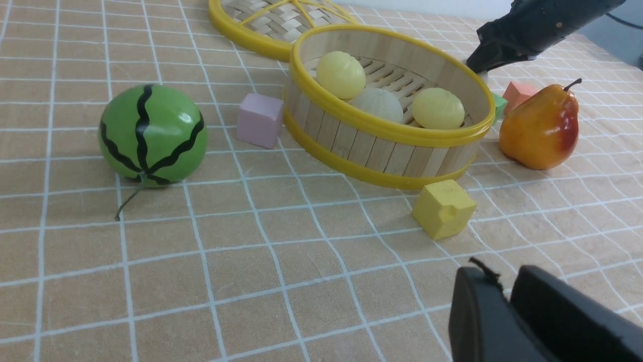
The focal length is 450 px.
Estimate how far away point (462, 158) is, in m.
0.440
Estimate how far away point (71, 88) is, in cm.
42.9
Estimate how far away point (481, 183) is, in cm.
47.7
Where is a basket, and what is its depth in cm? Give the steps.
Pixel: (400, 156)
Endpoints: (289, 76), (480, 140)
Size in the image = √((480 − 289)² + (140 − 76)²) = 201 px
Physical size ≈ 19.4 cm
Distance from the camera = focal length × physical size ÷ size in the image = 450 × 19.4 ÷ 201 = 43.4 cm
